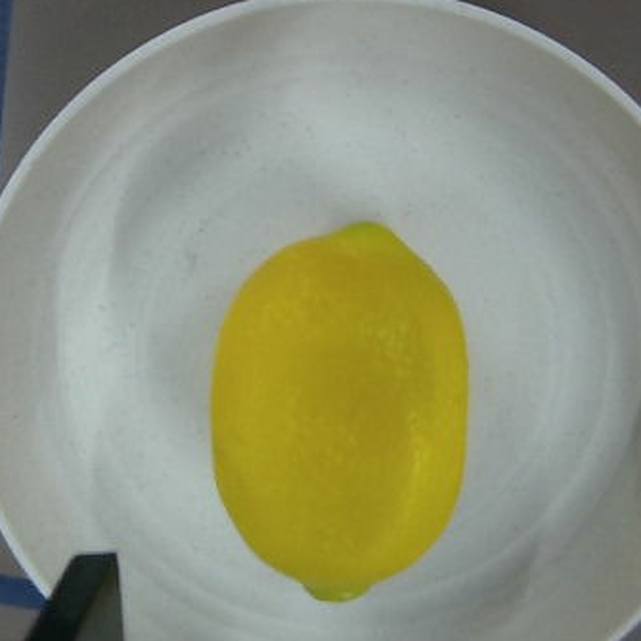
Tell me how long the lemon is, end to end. 8.5 cm
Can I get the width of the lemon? 5.7 cm
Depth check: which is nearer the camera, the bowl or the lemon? the lemon
